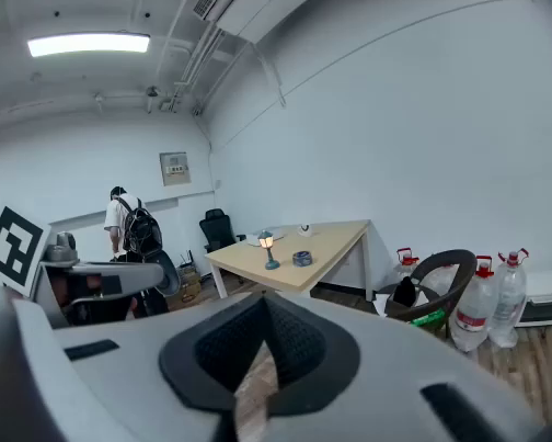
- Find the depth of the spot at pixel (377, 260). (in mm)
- approximately 1310 mm
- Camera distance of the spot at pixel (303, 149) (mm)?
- approximately 1523 mm
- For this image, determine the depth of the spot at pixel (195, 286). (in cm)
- approximately 224.3 cm
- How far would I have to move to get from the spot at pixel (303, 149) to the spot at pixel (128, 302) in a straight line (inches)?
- approximately 65.2 in
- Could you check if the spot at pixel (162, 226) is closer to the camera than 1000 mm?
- no
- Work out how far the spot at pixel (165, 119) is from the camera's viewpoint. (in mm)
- approximately 2200 mm
